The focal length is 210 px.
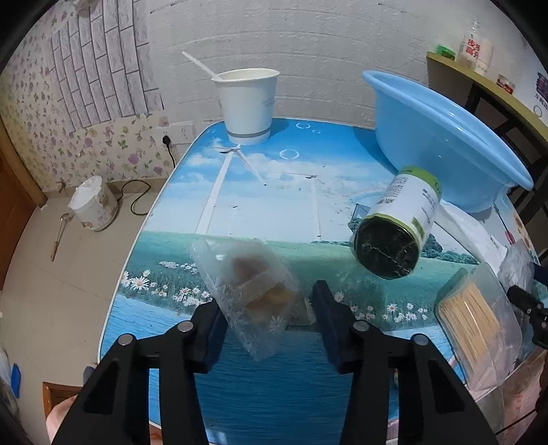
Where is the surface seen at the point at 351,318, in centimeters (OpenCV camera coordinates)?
(3.4, 3.8, 8.3)

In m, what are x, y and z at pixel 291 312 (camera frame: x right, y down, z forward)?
(0.011, 0.047, 0.118)

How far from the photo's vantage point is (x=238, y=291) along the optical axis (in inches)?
4.10

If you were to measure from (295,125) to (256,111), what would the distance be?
0.284 ft

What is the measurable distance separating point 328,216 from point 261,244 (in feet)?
0.196

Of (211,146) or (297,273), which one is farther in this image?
(211,146)

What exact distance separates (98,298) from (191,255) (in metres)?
0.863

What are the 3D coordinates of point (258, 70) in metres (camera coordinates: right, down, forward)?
(-0.018, -0.193, 0.196)

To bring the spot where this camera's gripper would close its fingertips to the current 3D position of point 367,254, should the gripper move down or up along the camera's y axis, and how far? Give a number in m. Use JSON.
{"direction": "up", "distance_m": 0.020}

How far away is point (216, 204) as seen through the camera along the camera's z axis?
17.2 centimetres

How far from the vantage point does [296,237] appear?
0.152 metres

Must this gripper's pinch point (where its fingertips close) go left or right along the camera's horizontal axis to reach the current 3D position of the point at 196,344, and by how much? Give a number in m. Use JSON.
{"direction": "left", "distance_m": 0.029}

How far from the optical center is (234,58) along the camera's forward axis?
0.465m

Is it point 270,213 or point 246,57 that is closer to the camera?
point 270,213

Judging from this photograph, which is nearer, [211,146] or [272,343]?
[272,343]

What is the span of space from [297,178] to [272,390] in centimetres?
17.1

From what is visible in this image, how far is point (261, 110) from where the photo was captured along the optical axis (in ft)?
0.648

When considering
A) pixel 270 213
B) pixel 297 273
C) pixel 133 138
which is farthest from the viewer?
pixel 133 138

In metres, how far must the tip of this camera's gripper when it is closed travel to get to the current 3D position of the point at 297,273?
0.019

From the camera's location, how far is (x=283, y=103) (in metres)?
0.591

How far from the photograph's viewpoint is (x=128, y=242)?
78.5cm

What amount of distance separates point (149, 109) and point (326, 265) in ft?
2.735

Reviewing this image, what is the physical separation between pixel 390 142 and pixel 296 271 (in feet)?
0.557

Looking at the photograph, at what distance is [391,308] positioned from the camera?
118 mm

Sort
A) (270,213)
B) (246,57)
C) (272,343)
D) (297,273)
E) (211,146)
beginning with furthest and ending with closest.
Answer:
(246,57)
(211,146)
(270,213)
(297,273)
(272,343)

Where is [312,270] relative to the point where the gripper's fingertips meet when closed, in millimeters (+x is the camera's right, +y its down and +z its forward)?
(26, -9, 6)

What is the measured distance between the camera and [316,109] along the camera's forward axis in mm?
599
